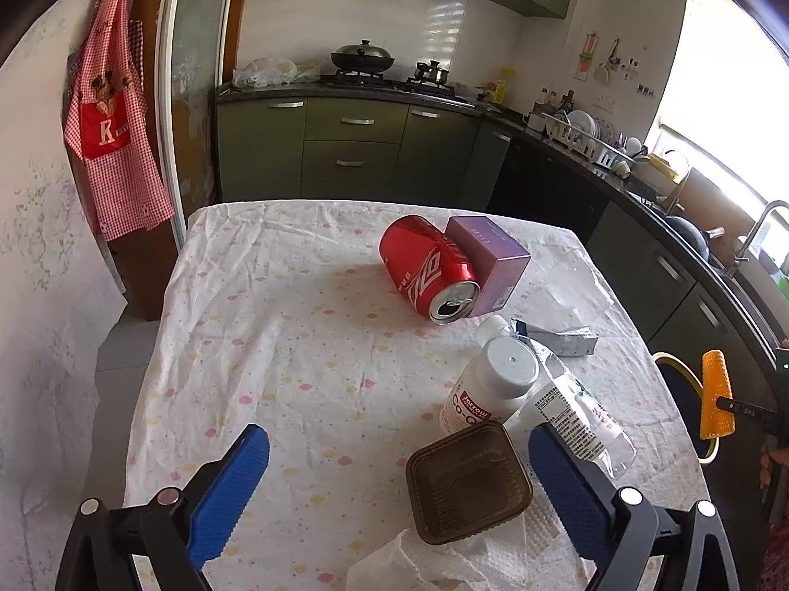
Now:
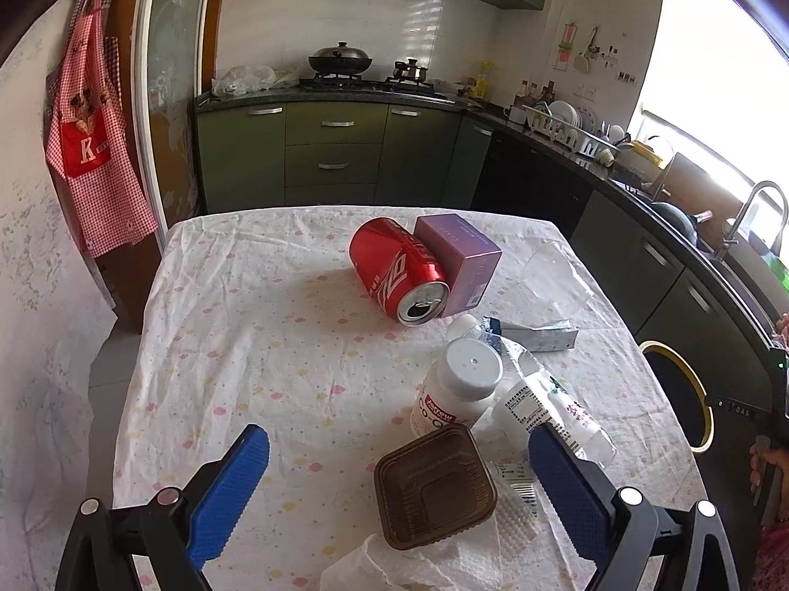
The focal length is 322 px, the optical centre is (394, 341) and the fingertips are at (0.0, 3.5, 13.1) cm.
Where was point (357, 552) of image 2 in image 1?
[389, 546]
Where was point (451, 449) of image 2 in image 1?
[482, 446]
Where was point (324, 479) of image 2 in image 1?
[353, 473]
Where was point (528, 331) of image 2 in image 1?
[552, 335]
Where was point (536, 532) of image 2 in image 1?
[559, 531]
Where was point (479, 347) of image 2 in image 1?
[516, 346]
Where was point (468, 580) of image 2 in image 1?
[496, 576]
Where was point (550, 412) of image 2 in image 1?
[577, 413]
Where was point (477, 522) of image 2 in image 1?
[508, 518]
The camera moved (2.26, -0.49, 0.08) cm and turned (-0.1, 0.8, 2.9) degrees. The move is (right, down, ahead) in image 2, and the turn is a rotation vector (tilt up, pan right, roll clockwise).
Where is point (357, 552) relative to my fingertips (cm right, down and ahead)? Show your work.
In image 1: (389, 546)
Lens distortion: too large to triangulate
Estimated depth ≈ 15.6 cm
Right of the camera ≈ -2.1 cm
Down from the camera ≈ 12.2 cm
From the fingertips = (right, down, depth) - fingertips = (-2.1, 12.2, 15.6) - (0.0, 3.5, 13.1) = (-2.1, 8.7, 2.5) cm
Is that point where the fingertips would close? no
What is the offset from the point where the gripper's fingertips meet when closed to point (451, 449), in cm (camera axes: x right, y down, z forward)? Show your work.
In image 1: (482, 446)
Lens distortion: too large to triangulate
Estimated depth ≈ 18.9 cm
Right of the camera ≈ 3.6 cm
Down from the camera ≈ 6.7 cm
From the fingertips = (right, down, depth) - fingertips = (3.6, 6.7, 18.9) - (0.0, 3.5, 13.1) = (3.6, 3.2, 5.8) cm
Is that point where the fingertips would close? no
